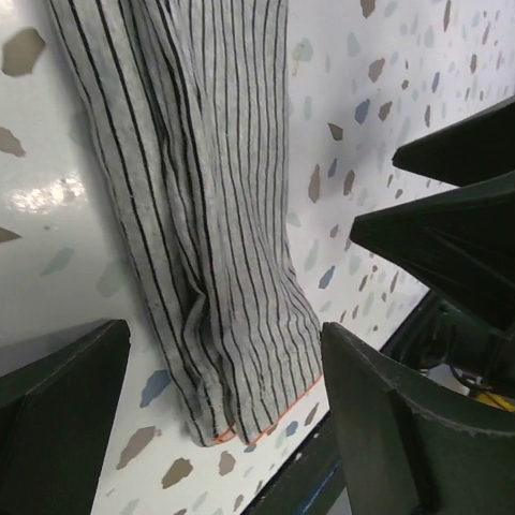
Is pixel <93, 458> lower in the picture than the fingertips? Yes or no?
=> Yes.
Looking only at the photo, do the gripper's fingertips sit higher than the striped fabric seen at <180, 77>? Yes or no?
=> No.
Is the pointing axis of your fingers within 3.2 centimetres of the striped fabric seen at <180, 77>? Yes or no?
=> no
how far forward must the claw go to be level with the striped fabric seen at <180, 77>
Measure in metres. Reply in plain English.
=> To be level with the striped fabric seen at <180, 77>, the gripper must still advance 0.043 metres.
